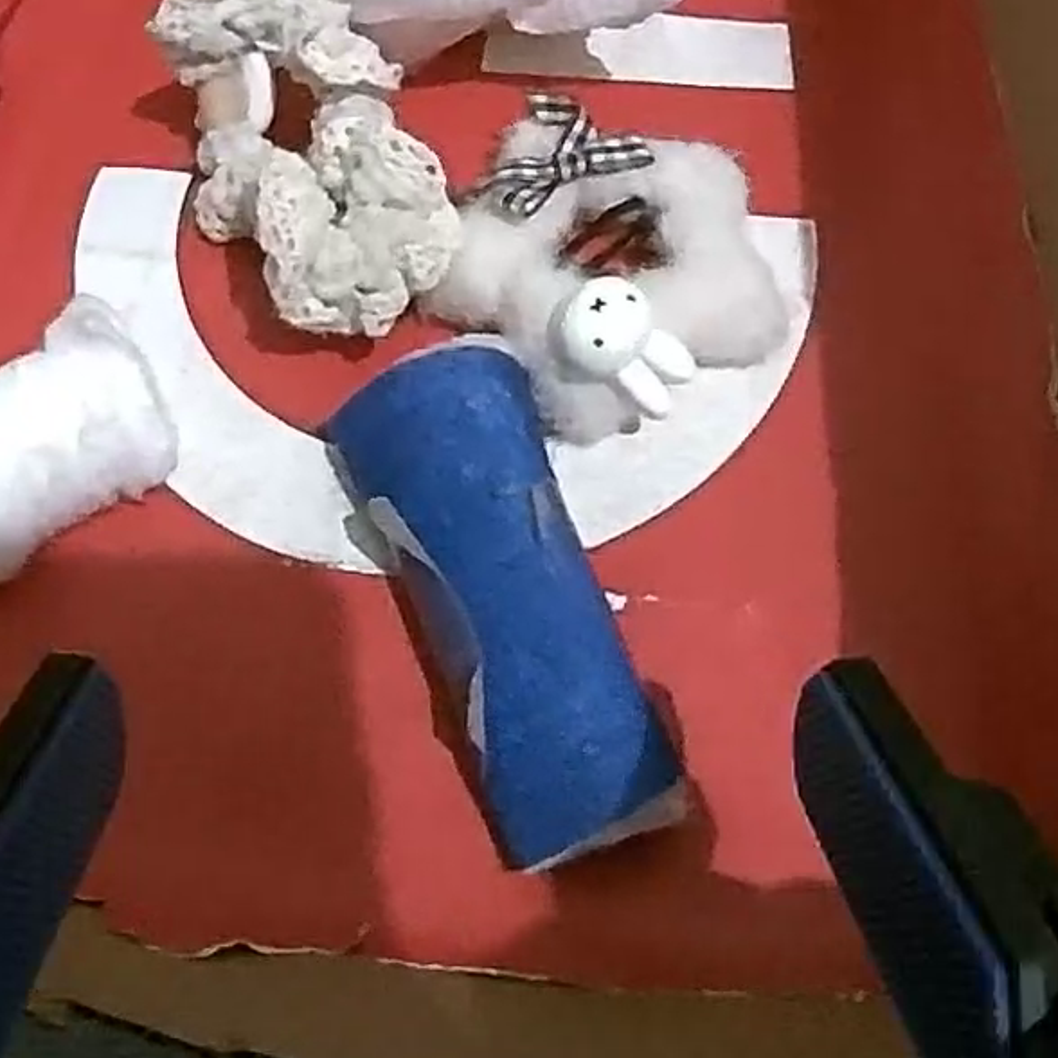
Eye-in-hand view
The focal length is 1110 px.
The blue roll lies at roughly 156 millimeters from the camera.
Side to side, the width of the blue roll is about 25 millimeters.
